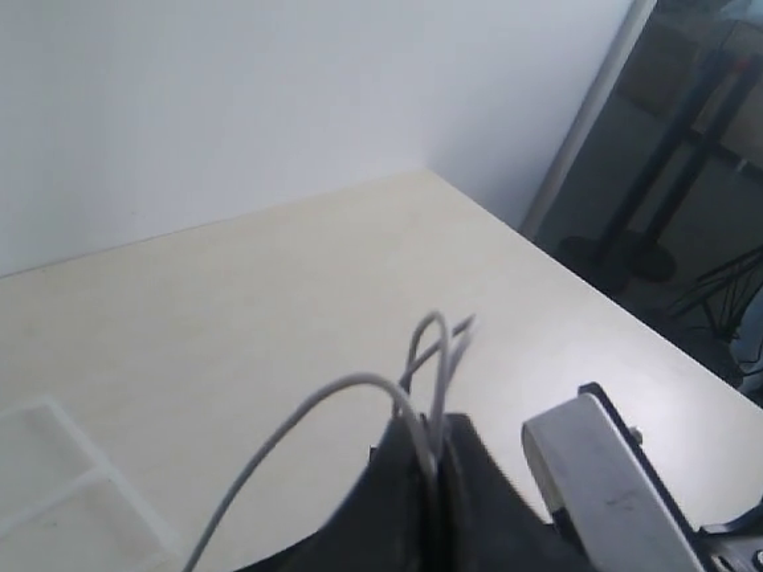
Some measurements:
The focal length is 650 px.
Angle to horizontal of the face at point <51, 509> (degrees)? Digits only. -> 0
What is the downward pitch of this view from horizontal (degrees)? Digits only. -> 36
